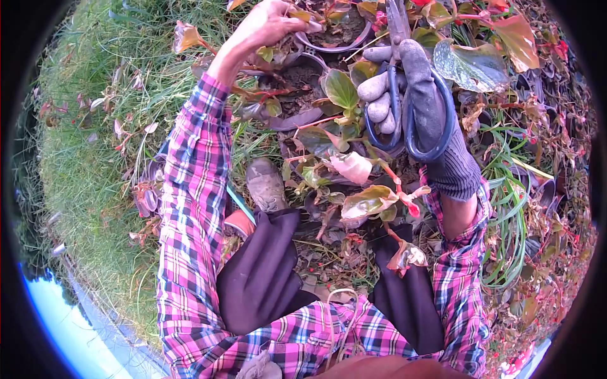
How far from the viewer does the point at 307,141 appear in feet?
0.98

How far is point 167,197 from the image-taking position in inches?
7.84

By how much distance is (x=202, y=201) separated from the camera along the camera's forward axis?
0.21 metres

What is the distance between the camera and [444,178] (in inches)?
6.41

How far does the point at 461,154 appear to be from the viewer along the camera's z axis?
0.448ft

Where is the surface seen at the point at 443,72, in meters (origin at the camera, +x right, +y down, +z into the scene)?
(0.118, -0.095, 0.117)

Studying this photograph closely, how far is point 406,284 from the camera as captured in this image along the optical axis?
0.739 feet

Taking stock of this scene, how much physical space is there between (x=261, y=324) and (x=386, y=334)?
0.14 m

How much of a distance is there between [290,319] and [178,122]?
256mm

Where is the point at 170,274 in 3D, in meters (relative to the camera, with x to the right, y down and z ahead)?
(-0.138, 0.092, 0.145)

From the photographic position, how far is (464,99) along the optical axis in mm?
236

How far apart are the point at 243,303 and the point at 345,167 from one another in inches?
7.08

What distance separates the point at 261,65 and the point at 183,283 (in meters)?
0.28

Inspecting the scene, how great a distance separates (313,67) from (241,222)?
41.3 cm

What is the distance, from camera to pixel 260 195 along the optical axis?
46.7 centimetres

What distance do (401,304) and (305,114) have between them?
0.33 meters

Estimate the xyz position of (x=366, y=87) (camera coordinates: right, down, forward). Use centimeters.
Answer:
(5.6, -9.0, 16.1)

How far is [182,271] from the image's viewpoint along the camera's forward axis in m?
0.15
